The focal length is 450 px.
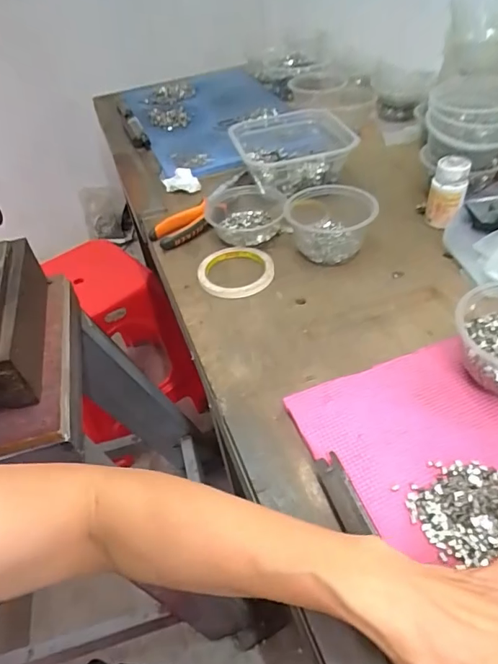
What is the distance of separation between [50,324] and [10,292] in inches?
3.23

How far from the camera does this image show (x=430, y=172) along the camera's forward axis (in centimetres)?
63.9

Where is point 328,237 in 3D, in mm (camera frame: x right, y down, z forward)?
(105, -124, 605)

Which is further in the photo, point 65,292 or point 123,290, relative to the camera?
point 123,290

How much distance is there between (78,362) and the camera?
0.619 metres

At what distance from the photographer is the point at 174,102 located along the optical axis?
994mm

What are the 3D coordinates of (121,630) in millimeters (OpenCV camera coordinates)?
(-225, 527, 783)

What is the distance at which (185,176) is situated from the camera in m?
0.737

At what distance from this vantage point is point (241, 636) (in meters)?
0.888

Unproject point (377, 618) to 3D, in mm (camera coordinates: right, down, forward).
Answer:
(68, 151, 234)

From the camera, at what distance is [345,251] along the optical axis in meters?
0.589

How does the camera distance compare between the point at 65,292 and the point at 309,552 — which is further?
the point at 65,292

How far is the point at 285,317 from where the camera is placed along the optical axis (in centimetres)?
52.0

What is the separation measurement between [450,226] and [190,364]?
2.434ft

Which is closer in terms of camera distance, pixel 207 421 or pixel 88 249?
pixel 88 249

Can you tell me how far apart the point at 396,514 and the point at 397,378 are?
136mm

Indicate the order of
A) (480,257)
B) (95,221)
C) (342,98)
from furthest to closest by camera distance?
(95,221) > (342,98) > (480,257)

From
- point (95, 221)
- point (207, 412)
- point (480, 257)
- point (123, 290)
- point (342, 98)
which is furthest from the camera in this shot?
point (95, 221)

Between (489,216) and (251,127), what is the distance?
0.414 m

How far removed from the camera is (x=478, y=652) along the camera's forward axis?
22.3 cm

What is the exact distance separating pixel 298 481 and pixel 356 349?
168 millimetres

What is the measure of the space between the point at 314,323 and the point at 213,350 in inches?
4.64

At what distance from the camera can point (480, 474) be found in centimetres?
35.4
